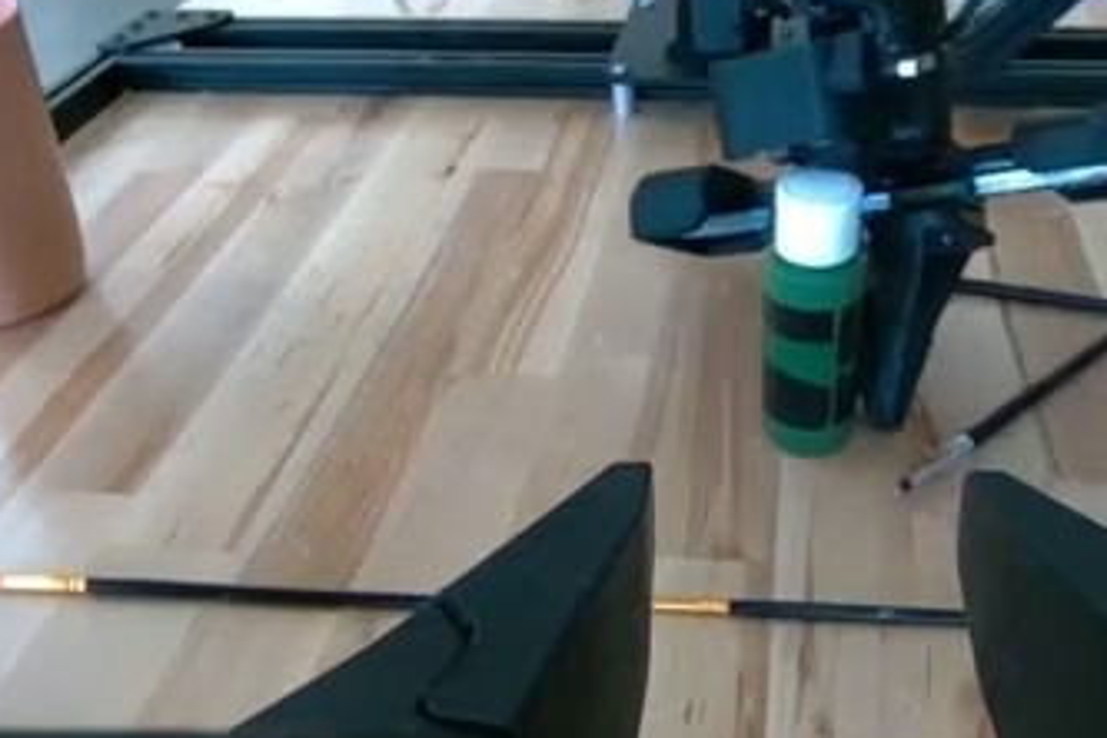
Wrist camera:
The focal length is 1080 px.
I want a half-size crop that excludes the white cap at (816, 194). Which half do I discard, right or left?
Right.
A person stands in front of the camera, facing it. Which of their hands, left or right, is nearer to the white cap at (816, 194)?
Left.
